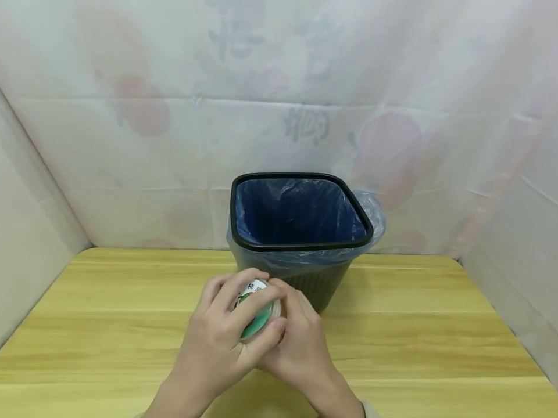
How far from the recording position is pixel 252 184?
0.551 metres

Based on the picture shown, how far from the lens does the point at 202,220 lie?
66.4 centimetres

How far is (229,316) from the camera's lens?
0.278 meters

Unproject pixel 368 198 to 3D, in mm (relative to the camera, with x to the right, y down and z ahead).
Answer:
(168, -22, 505)

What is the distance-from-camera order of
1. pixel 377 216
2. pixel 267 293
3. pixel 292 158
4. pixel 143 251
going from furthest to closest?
pixel 143 251
pixel 292 158
pixel 377 216
pixel 267 293

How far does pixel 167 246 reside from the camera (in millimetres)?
727

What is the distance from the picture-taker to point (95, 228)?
66.9 cm

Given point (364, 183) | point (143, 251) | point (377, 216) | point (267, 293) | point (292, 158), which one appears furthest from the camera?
point (143, 251)

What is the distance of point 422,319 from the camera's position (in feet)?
1.990

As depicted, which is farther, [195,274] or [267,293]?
[195,274]

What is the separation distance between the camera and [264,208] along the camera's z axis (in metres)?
0.583

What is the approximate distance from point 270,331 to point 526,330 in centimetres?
60.1

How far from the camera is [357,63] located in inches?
17.26

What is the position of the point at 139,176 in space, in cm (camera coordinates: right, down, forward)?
(-29.4, -7.5, 57.3)

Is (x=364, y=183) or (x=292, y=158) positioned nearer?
(x=292, y=158)

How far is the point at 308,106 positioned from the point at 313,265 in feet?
1.000

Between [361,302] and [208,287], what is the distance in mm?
433

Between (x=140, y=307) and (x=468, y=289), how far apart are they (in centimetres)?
77.8

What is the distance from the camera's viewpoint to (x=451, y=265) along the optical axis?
73.7 centimetres

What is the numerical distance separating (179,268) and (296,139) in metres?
0.428

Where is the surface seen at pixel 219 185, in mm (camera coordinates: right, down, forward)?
(-131, -57, 596)

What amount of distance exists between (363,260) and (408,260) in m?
0.131
